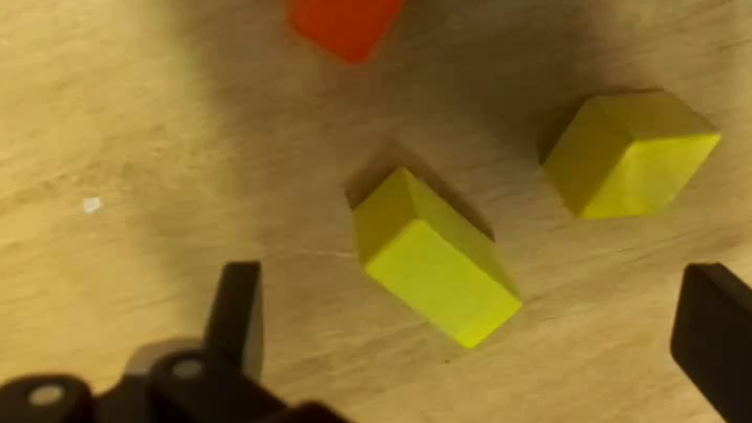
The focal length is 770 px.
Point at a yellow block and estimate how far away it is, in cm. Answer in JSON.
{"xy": [426, 253], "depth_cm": 17.1}
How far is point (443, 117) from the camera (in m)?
0.187
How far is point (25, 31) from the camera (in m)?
0.170
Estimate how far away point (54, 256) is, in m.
0.198
